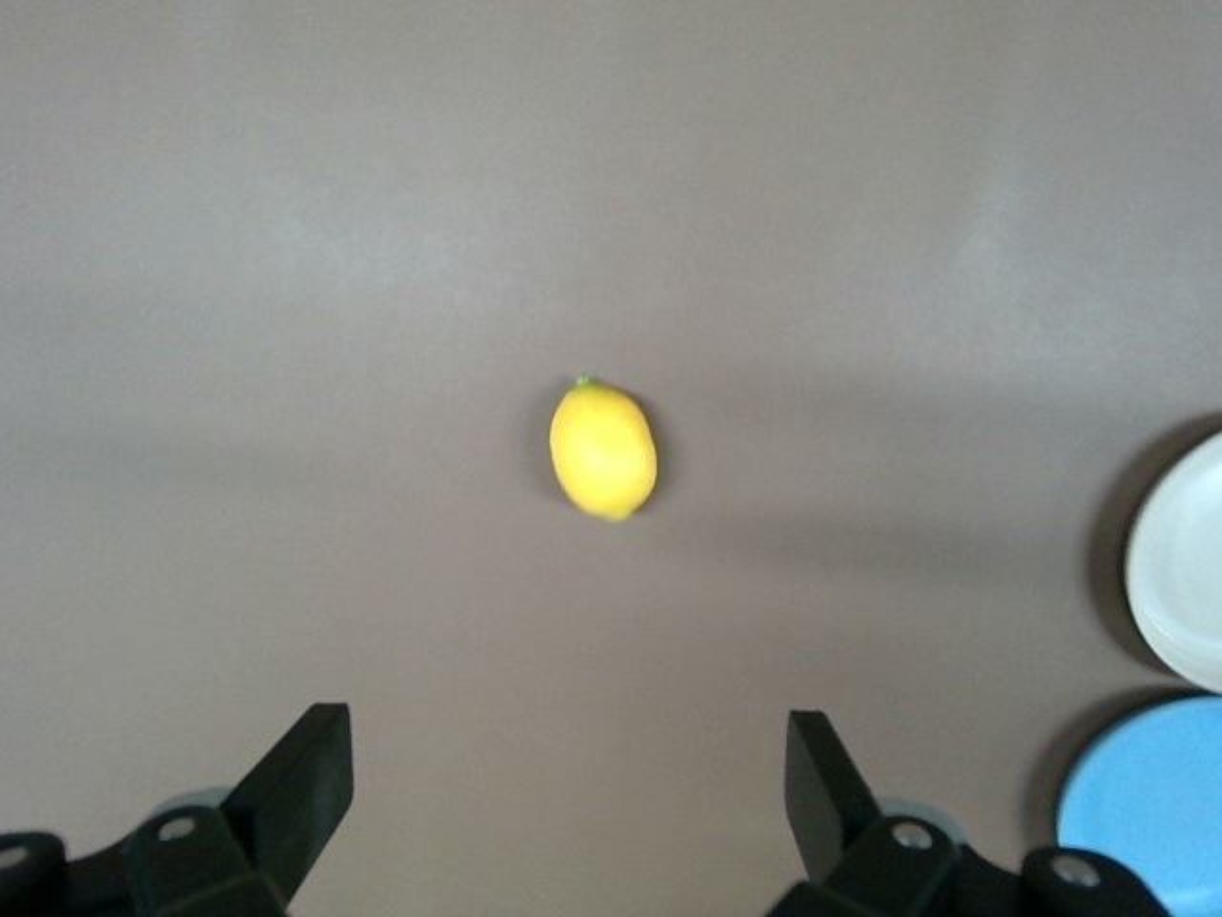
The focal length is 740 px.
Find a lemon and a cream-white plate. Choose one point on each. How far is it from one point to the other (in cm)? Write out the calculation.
Lemon: pixel (604, 457), depth ≈ 46.4 cm
Cream-white plate: pixel (1173, 564), depth ≈ 48.6 cm
Offset across the image ≈ 38.3 cm
Depth offset = 48.6 − 46.4 = 2.2 cm
Straight-line distance = √(offset across the image² + depth offset²) = √(38.3² + 2.2²) = 38.4 cm
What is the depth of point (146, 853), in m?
0.099
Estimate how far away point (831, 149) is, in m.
0.456
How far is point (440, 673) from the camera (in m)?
0.527
